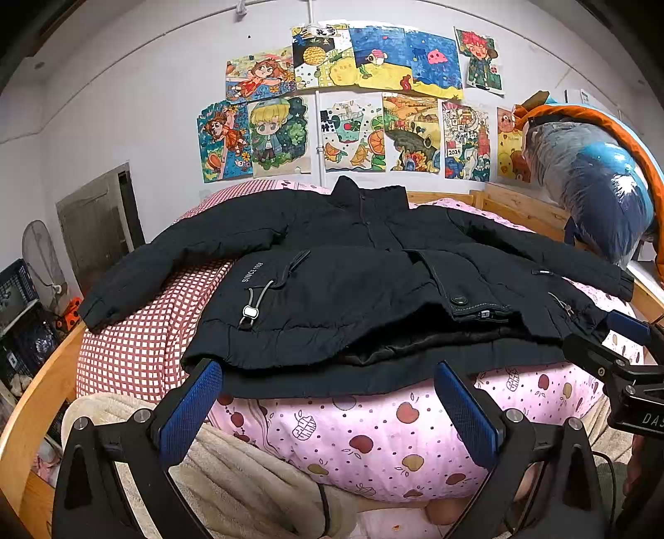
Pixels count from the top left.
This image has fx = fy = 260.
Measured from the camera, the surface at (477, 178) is 99.5 centimeters away.
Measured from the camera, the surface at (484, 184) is 100.3 centimeters away.
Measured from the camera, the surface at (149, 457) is 4.5 centimeters away.
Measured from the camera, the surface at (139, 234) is 111.7 centimeters away.
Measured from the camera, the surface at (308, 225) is 54.6 centimeters away.
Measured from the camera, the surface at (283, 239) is 49.5 centimeters away.
